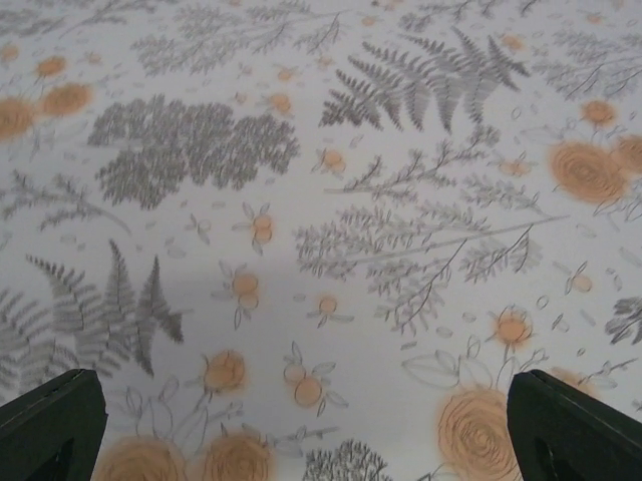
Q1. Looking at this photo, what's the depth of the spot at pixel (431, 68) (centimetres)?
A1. 30.8 cm

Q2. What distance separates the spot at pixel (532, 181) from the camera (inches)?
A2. 10.3 in

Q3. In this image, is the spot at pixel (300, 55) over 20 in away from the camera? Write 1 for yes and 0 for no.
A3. 0

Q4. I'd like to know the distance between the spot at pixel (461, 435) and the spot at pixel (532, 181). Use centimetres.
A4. 15.3 cm

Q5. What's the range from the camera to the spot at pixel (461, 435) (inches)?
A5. 7.4 in

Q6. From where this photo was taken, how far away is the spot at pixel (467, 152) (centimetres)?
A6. 27.0 cm

